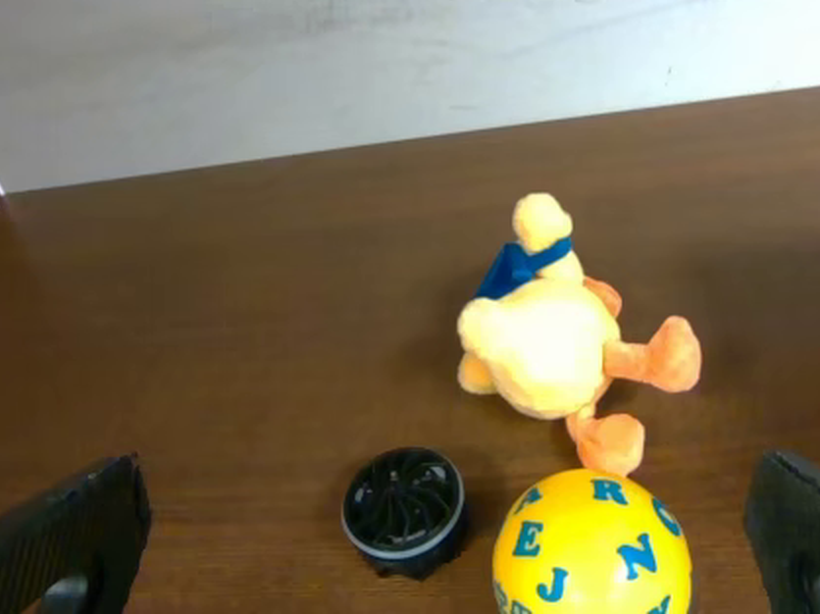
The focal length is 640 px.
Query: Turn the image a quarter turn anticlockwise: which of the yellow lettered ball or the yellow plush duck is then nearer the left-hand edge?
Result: The yellow plush duck.
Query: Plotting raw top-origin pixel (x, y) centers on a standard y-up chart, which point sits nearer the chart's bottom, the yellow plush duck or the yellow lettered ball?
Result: The yellow plush duck.
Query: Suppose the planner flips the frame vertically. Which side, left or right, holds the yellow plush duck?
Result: Right.
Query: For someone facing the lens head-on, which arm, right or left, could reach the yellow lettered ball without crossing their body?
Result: Left.
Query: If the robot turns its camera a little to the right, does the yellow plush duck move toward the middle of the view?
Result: Yes.
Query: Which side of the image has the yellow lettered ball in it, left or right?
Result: Right.
